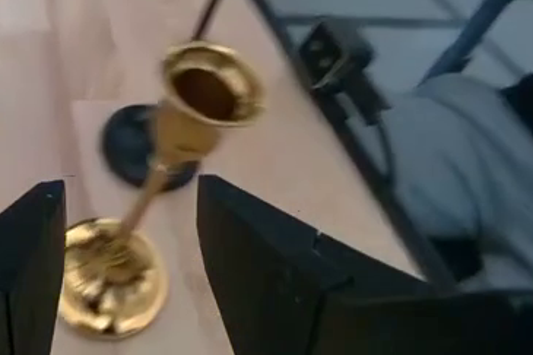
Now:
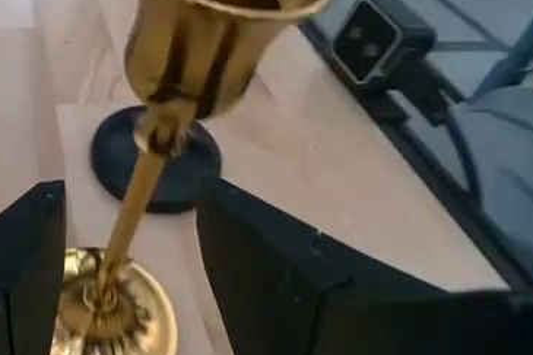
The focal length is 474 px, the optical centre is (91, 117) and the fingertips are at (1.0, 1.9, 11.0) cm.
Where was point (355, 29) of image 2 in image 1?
[315, 42]
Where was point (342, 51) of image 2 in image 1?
[304, 58]
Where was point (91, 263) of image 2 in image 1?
[105, 230]
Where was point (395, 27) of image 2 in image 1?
[342, 47]
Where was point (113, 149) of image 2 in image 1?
[119, 140]
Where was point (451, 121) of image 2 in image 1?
[382, 123]
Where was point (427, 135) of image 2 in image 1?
[363, 132]
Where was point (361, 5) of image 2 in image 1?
[321, 24]
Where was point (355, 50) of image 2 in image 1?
[313, 60]
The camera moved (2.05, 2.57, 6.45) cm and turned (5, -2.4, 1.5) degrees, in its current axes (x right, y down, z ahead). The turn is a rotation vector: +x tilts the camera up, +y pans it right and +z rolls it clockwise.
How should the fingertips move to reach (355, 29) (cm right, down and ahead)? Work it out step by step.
In image 1: (315, 42)
Lens distortion: small
Corrected for the turn = (315, 42) rotated by (-5, 2.4, -1.5) degrees = (336, 77)
Shift in y = 77 - 29 = 48 px
Pixels from centre = 77 - 117 = -40 px
Depth = (focal length · move down - pixels from centre · move ahead) / shift = (474 · 2.57 - (-40) · 6.45) / 48 = (1218.18 - (-258)) / 48 = 1476.18 / 48 = 30.8 cm
Right of the camera = (x - centre x) · depth / focal length = (355 - 91) · 30.8 / 474 = 17.2 cm
Down from the camera = (y - centre y) · depth / focal length = (29 - 117) · 30.8 / 474 = -5.7 cm
Offset = (right, down, depth) - fingertips = (17.2, -5.7, 30.8) - (1.0, 1.9, 11.0) = (16.2, -7.6, 19.8) cm
Would closing now pinch that exact spot? no
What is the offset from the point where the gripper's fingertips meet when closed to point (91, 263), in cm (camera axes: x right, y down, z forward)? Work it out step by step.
In image 1: (105, 230)
Lens distortion: small
Corrected for the turn = (105, 230) rotated by (-5, 2.4, -1.5) degrees = (129, 274)
Shift in x = 129 - 91 = 38 px
Pixels from centre = 129 - 91 = 38 px
Depth = (focal length · move right - pixels from centre · move ahead) / shift = (474 · 2.05 - 38 · 6.45) / 38 = (971.7 - 245.1) / 38 = 726.6 / 38 = 19.1 cm
Right of the camera = (x - centre x) · depth / focal length = (91 - 91) · 19.1 / 474 = 0.0 cm
Down from the camera = (y - centre y) · depth / focal length = (263 - 117) · 19.1 / 474 = 5.9 cm
Offset = (right, down, depth) - fingertips = (0.0, 5.9, 19.1) - (1.0, 1.9, 11.0) = (-1.0, 4.0, 8.1) cm
Would closing now pinch that exact spot? no
